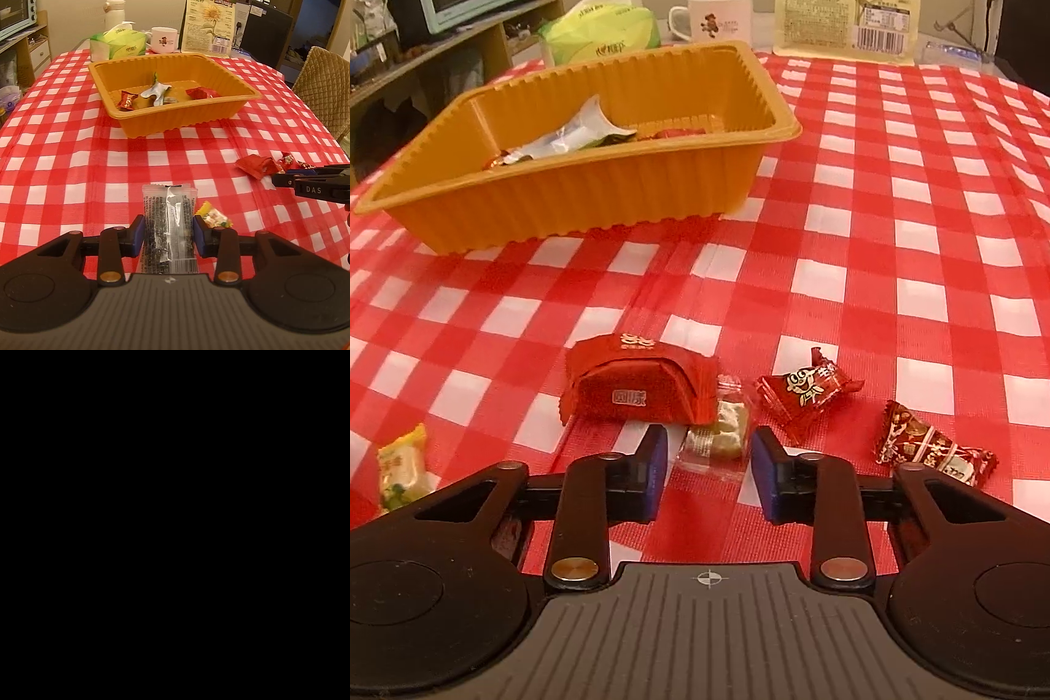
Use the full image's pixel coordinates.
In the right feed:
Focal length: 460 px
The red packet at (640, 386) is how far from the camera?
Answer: 0.175 metres
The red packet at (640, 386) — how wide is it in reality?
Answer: 0.035 metres
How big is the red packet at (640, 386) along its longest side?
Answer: 0.062 metres
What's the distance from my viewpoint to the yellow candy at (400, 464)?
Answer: 0.165 metres
